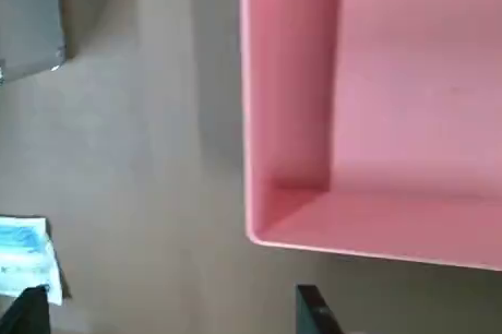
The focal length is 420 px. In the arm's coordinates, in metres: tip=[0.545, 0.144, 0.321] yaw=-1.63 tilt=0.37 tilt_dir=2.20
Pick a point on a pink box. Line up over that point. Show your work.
Pink box: at (395, 69)
Going straight down, the gripper lands at: (277, 97)
Offset right in the image ≈ 0.107 m
Offset up in the image ≈ 0.032 m
Image right, in the arm's axes = (cos(yaw), sin(yaw)) = (cos(-1.63), sin(-1.63)) = (-0.059, -0.998)
Image up, in the arm's axes = (-sin(yaw), cos(yaw)) = (0.998, -0.059)
Move = offset right * image right + offset up * image up = 0.107 * (-0.059, -0.998) + 0.032 * (0.998, -0.059) = (0.026, -0.109) m
Goal = tip + move = (0.545, 0.144) + (0.026, -0.109) = (0.571, 0.035) m
Length of the move = sqrt(0.026^2 + (-0.109)^2) = 0.112 m
Lined up already (within 0.02 m)? 0.112 >= 0.02, so no
